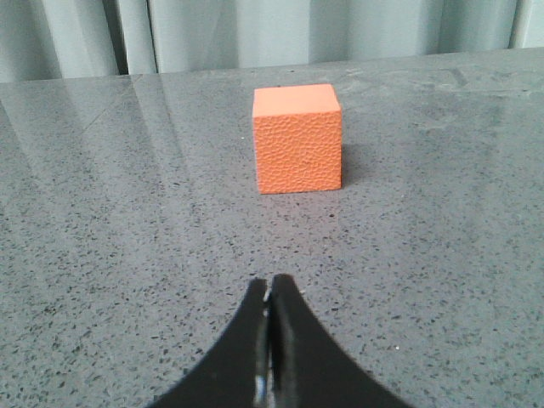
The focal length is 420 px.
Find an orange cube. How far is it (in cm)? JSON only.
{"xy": [298, 138], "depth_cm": 28.0}
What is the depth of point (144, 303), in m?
0.214
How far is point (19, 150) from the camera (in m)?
0.405
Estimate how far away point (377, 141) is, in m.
0.370
